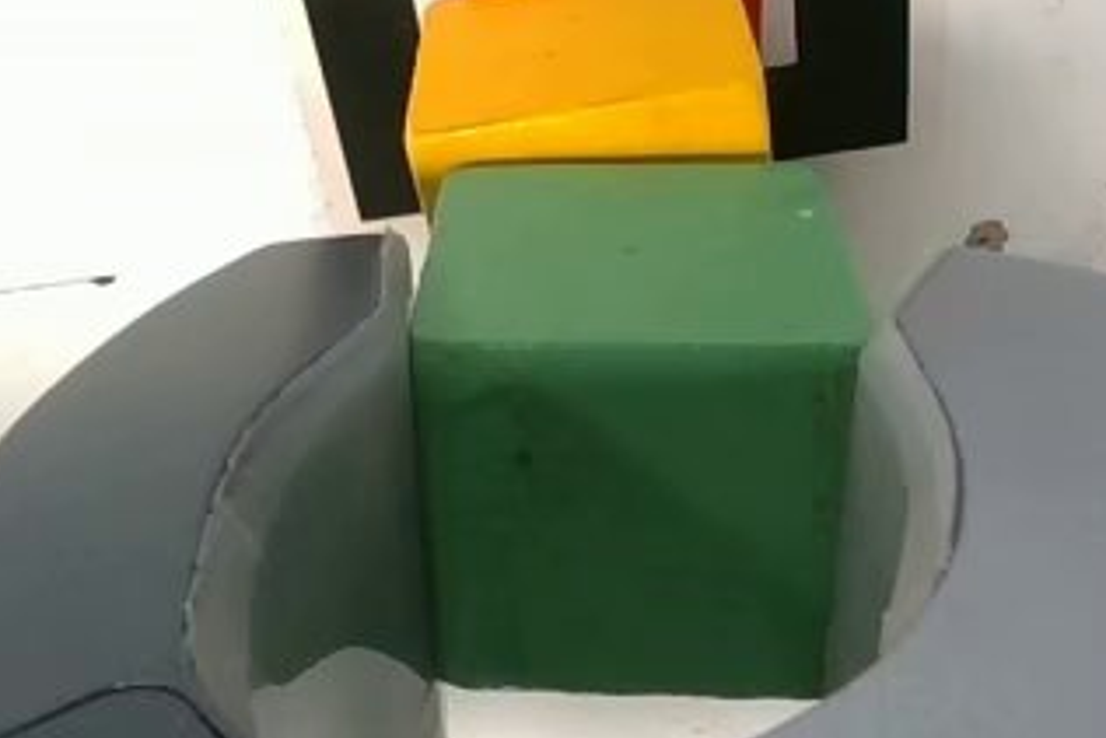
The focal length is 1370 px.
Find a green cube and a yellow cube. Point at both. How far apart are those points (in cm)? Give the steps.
Green cube: at (705, 372), depth ≈ 11.0 cm
Yellow cube: at (603, 61), depth ≈ 15.5 cm
Gap across the image ≈ 3.6 cm
Depth gap = 15.5 - 11.0 = 4.5 cm
Total distance = √(gap across the image² + depth gap²) = √(3.6² + 4.5²) = 5.8 cm
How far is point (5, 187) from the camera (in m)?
0.253
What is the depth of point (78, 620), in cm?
8.0
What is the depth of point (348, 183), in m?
0.248
